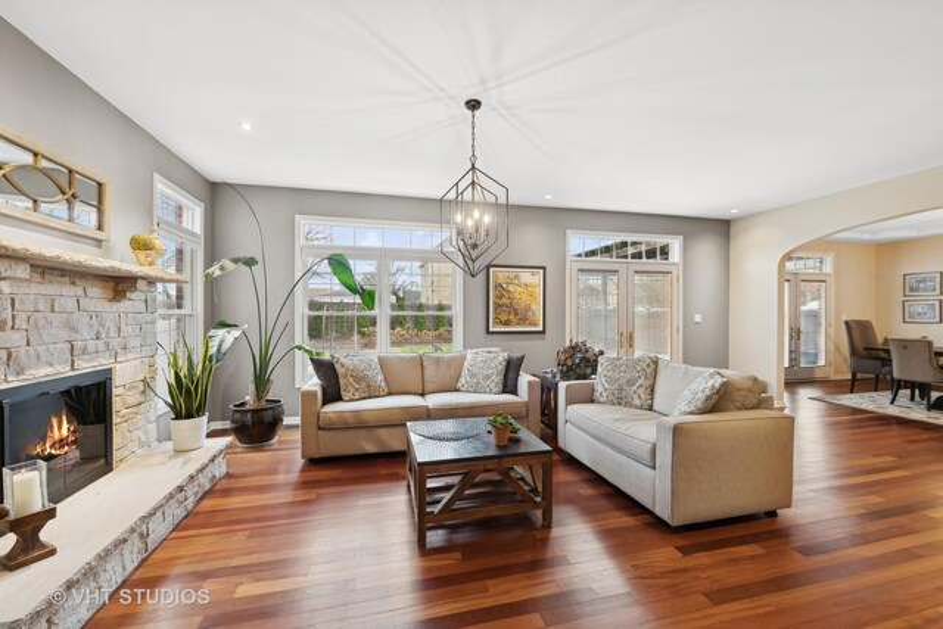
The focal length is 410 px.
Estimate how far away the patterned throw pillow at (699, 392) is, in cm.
259.2
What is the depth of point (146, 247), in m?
2.818
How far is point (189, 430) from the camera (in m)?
2.930
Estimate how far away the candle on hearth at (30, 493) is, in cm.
165.5
